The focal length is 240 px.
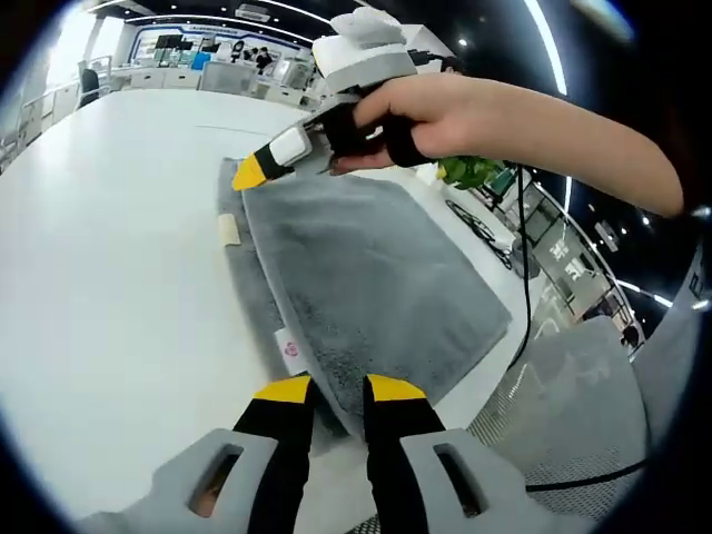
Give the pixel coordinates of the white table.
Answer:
(111, 245)

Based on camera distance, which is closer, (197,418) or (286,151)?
(197,418)

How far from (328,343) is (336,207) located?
0.186 metres

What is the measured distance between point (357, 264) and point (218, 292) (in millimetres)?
127

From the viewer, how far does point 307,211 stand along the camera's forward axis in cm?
24.6

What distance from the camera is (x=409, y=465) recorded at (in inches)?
1.79

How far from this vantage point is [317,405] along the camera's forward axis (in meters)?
0.116

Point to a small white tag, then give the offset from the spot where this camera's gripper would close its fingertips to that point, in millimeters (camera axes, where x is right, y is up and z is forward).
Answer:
(228,228), offset (-101, 87, 54)

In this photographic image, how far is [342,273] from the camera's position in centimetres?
20.2

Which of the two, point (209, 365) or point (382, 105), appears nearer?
point (209, 365)

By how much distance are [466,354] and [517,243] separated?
62.3 cm

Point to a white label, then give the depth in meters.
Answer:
[292,350], 0.133 meters

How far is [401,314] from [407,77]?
0.185 m

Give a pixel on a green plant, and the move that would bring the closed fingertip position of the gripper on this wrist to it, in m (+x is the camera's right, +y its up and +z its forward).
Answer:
(473, 169), offset (0.414, 0.394, 0.544)

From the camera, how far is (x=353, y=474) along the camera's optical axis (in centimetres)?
9.4

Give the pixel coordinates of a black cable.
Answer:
(525, 267)

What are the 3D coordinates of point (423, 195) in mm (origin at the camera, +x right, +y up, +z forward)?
(199, 211, 609)

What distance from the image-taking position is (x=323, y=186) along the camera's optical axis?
0.315 metres

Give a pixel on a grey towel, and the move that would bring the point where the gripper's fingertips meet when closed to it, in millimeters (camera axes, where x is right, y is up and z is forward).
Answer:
(367, 261), offset (18, 60, 108)

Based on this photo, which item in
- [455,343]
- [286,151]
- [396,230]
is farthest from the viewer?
[396,230]

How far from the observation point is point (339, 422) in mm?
114

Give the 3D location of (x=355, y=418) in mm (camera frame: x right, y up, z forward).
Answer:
(2, -83, 115)

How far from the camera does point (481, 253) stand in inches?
19.91
